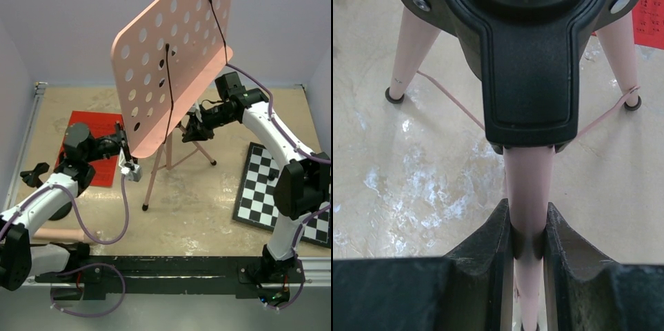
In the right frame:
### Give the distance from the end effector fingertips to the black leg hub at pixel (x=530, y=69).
Around 87 mm to the black leg hub at pixel (x=530, y=69).

